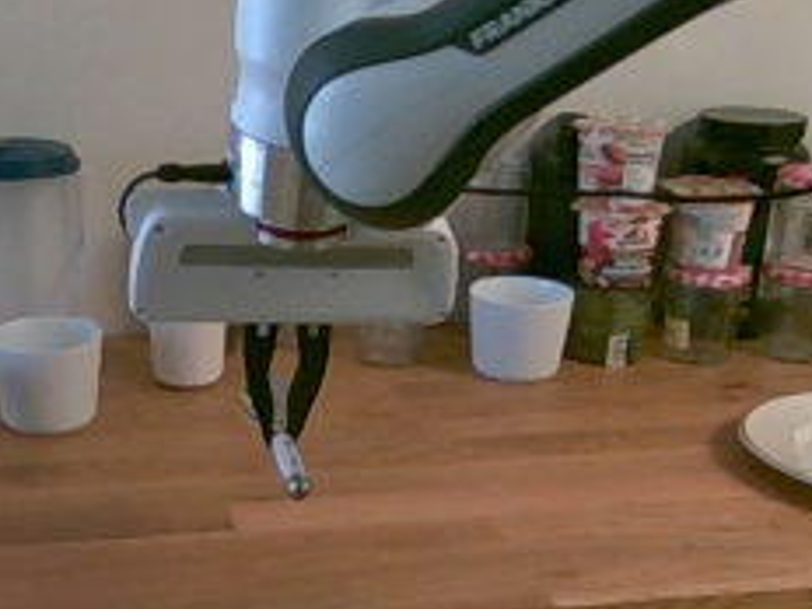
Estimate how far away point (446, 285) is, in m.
0.864
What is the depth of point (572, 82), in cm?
61.7
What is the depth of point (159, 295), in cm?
86.3
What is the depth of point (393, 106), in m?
0.646
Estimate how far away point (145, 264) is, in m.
0.849
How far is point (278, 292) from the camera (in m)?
0.865
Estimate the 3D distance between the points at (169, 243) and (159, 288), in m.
0.032
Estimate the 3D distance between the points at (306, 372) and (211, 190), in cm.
14.0
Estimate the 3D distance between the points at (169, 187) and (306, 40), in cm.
13.1
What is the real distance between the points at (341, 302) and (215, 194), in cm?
10.4
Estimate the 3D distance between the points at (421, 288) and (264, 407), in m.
0.132
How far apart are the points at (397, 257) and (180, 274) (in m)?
0.133
